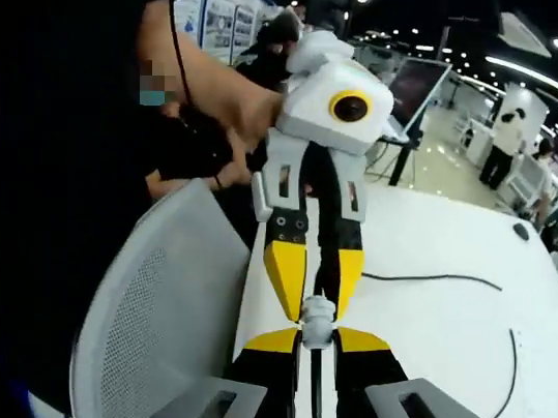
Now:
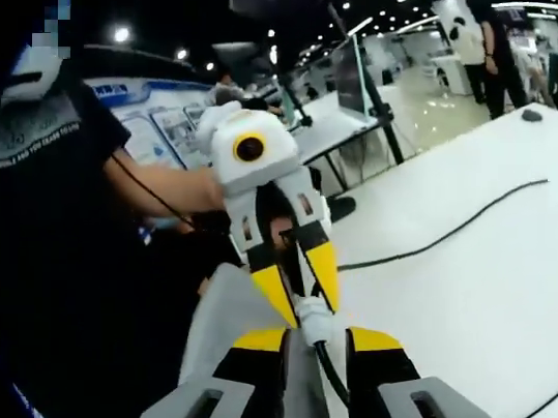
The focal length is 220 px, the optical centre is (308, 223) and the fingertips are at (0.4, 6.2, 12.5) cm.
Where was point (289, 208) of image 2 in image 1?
[336, 189]
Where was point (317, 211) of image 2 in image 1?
[361, 212]
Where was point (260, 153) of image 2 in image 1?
[354, 119]
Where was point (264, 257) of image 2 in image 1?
[294, 228]
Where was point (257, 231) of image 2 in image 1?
[296, 192]
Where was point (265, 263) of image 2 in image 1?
[294, 237]
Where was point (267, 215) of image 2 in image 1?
[305, 178]
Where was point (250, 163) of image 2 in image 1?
[335, 120]
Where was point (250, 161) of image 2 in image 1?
[337, 118]
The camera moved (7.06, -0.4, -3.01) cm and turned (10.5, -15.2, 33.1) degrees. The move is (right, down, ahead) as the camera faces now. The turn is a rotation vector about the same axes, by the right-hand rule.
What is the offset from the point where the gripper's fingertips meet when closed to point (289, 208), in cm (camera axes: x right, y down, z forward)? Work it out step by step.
Same point in image 1: (336, 189)
Lens distortion: small
Corrected for the turn = (336, 189) rotated by (-10.5, 15.2, -33.1) degrees = (381, 200)
Shift in x = 381 − 289 = 92 px
Pixels from centre = 381 − 308 = 73 px
Depth = (focal length × move right − pixels from centre × move ahead) / shift = (220 × 7.06 − 73 × (-3.01)) / 92 = (1553.2 − (-219.73)) / 92 = 1772.93 / 92 = 19.3 cm
Right of the camera = (x − centre x) × depth / focal length = (289 − 308) × 19.3 / 220 = -1.7 cm
Down from the camera = (y − centre y) × depth / focal length = (208 − 223) × 19.3 / 220 = -1.3 cm
From the fingertips = (right, down, depth) − fingertips = (-1.7, -1.3, 19.3) − (0.4, 6.2, 12.5) = (-2.1, -7.5, 6.8) cm
Between the fingers? no
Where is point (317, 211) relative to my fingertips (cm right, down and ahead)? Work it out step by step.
Same point in image 1: (361, 212)
Lens distortion: small
Corrected for the turn = (361, 212) rotated by (-10.5, 15.2, -33.1) degrees = (420, 204)
Shift in x = 420 − 317 = 103 px
Pixels from centre = 420 − 308 = 112 px
Depth = (focal length × move right − pixels from centre × move ahead) / shift = (220 × 7.06 − 112 × (-3.01)) / 103 = (1553.2 − (-337.12)) / 103 = 1890.32 / 103 = 18.4 cm
Right of the camera = (x − centre x) × depth / focal length = (317 − 308) × 18.4 / 220 = 0.8 cm
Down from the camera = (y − centre y) × depth / focal length = (211 − 223) × 18.4 / 220 = -1.0 cm
From the fingertips = (right, down, depth) − fingertips = (0.8, -1.0, 18.4) − (0.4, 6.2, 12.5) = (0.4, -7.2, 5.9) cm
Between the fingers? no
